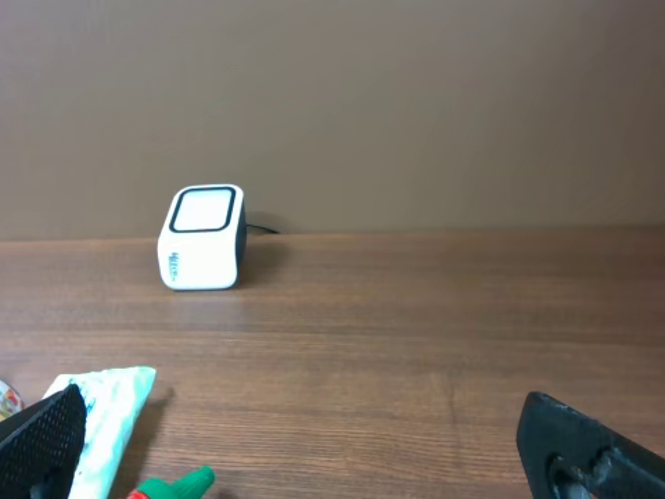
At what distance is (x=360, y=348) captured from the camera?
0.405 metres

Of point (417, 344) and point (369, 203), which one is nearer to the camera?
point (417, 344)

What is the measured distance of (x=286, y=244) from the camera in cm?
60.8

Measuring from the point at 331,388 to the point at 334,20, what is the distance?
41.0 centimetres

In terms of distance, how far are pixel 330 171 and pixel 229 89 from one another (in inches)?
6.54

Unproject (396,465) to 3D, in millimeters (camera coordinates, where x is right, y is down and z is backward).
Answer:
(42, 140, -295)

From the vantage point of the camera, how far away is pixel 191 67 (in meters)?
0.548

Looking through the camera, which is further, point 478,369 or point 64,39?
point 64,39

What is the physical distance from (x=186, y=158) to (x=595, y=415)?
531mm

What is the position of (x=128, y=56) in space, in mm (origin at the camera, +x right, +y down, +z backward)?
(-257, -243, -545)

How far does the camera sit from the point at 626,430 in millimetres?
316

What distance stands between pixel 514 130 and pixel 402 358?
34.0 cm

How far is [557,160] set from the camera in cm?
58.2

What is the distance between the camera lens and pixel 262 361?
39.5 cm

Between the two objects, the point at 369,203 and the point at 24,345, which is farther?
the point at 369,203

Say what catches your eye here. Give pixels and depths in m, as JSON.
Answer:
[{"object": "scanner", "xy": [202, 237], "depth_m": 0.491}]

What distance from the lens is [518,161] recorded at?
1.919ft

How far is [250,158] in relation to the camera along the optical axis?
59.9 cm
